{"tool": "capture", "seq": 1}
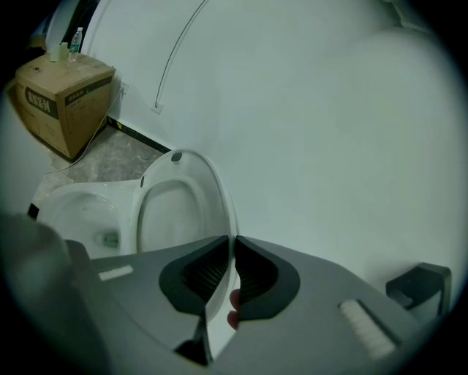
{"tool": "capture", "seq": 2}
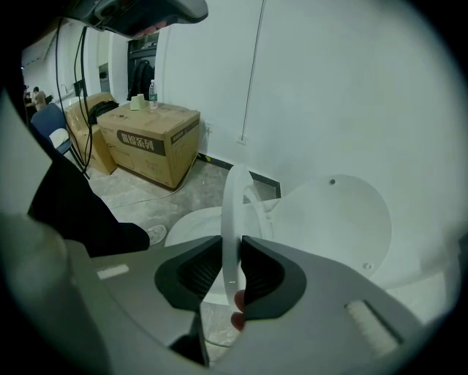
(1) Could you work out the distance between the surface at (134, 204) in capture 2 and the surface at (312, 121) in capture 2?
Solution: 60.5 inches.
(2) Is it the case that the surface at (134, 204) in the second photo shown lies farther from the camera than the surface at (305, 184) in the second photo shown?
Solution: Yes.
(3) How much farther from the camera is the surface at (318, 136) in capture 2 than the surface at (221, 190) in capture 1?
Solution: 24.7 inches.
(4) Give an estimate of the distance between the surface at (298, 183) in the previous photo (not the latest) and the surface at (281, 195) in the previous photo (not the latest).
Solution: 2.5 inches.
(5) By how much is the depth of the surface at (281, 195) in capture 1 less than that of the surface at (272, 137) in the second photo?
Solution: 21.5 inches.
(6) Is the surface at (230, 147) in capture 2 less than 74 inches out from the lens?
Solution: Yes.
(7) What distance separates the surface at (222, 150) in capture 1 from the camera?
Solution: 31.6 inches.
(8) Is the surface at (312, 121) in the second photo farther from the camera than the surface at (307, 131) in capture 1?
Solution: Yes.
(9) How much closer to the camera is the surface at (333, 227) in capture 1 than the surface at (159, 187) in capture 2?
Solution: 24.9 inches.
